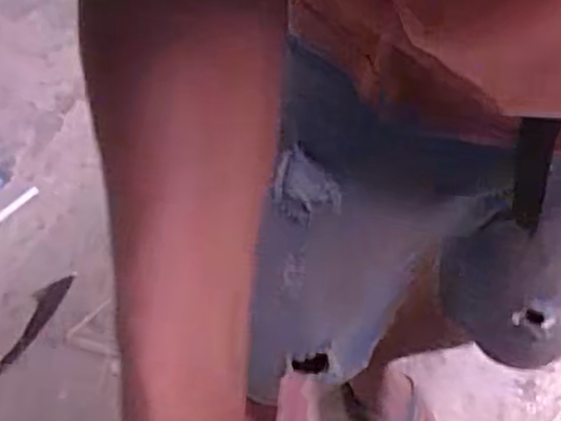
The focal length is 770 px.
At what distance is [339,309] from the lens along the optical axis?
27.52 inches

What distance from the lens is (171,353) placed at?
11.68 inches

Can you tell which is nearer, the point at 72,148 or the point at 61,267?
the point at 61,267

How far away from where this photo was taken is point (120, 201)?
33.7 centimetres

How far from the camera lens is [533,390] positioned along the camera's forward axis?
1.200 metres

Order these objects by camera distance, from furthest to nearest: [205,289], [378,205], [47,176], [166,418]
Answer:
[47,176]
[378,205]
[205,289]
[166,418]

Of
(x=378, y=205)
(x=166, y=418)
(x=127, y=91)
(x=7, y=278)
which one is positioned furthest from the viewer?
(x=7, y=278)

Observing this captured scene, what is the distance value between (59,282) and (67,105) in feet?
1.419

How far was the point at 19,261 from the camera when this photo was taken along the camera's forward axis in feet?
4.565

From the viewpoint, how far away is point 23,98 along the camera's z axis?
1.617m

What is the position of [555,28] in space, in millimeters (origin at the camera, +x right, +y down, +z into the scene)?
(111, -74, 310)

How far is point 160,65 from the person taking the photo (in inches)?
13.68

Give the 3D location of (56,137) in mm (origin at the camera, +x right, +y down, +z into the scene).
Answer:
(-445, -144, 1577)

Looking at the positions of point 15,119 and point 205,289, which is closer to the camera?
point 205,289

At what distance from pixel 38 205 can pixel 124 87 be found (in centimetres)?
119.3

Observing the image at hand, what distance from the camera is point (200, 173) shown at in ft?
1.096

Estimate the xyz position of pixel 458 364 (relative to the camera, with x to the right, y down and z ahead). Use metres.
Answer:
(0.287, 0.249, 1.226)

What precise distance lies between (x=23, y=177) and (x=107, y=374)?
18.14 inches

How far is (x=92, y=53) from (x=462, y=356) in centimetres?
100.2

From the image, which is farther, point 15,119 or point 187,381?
point 15,119

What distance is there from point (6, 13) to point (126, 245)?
162.1cm

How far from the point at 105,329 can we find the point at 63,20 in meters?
0.822

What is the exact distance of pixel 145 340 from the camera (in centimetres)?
29.7
